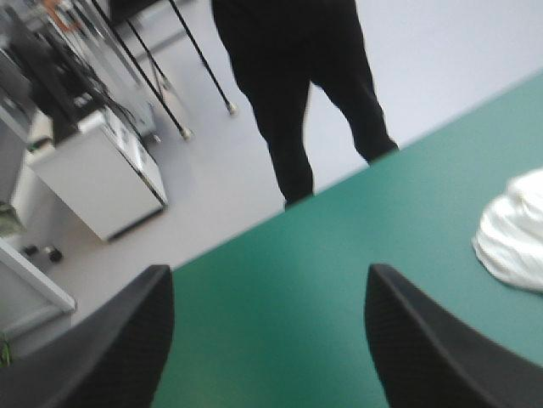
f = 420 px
**What's nearer the camera in this picture, the point at (491, 202) or the point at (71, 18)?**
the point at (491, 202)

**Give the depth of the point at (502, 66) relative to the camera. Report lengths in m. Roughly is fine.**
2.0 m

**Camera distance of the point at (461, 24) in m? Roughly is fine.**
2.4 m

**What's the depth of the point at (319, 149) in this frame in m? Roughly is fine.**
2.2 m

